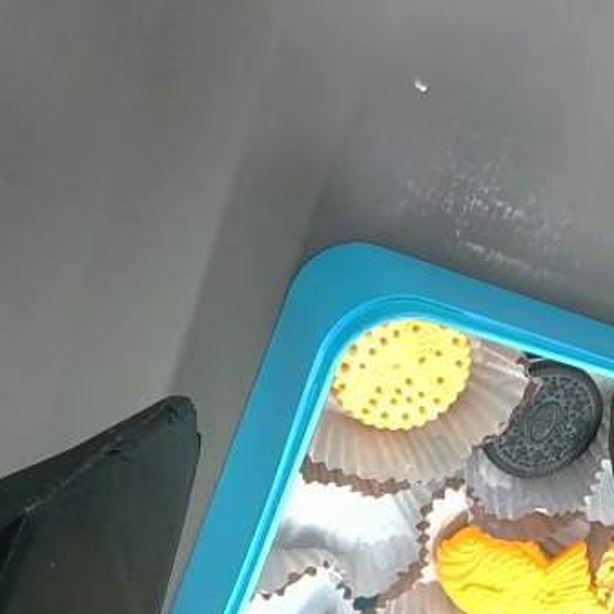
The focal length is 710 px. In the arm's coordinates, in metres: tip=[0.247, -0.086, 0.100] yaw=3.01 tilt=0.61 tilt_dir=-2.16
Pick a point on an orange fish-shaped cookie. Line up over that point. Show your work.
Orange fish-shaped cookie: pixel (505, 583)
Spot straight below the gripper: (323, 296)
Gap right in the image: about 0.057 m
Gap up in the image: about -0.106 m
Image right, in the arm's axes = (cos(yaw), sin(yaw)) = (cos(3.01), sin(3.01)) = (-0.991, 0.131)
Image up, in the arm's axes = (-sin(yaw), cos(yaw)) = (-0.131, -0.991)
Move = gap right * image right + gap up * image up = 0.057 * (-0.991, 0.131) + (-0.106) * (-0.131, -0.991) = (-0.043, 0.113) m
Goal = tip + move = (0.247, -0.086) + (-0.043, 0.113) = (0.204, 0.027) m
Distance to move = sqrt((-0.043)^2 + 0.113^2) = 0.121 m
Already lined up (within 0.02 m)? 0.121 >= 0.02, so no
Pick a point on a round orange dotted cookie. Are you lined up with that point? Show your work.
Round orange dotted cookie: pixel (405, 372)
Spot straight below the gripper: (323, 296)
Gap right in the image: about 0.023 m
Gap up in the image: about -0.024 m
Image right, in the arm's axes = (cos(yaw), sin(yaw)) = (cos(3.01), sin(3.01)) = (-0.991, 0.131)
Image up, in the arm's axes = (-sin(yaw), cos(yaw)) = (-0.131, -0.991)
Move = gap right * image right + gap up * image up = 0.023 * (-0.991, 0.131) + (-0.024) * (-0.131, -0.991) = (-0.020, 0.027) m
Goal = tip + move = (0.247, -0.086) + (-0.020, 0.027) = (0.227, -0.059) m
Distance to move = sqrt((-0.020)^2 + 0.027^2) = 0.034 m
Lined up (within 0.02 m)? 0.034 >= 0.02, so no
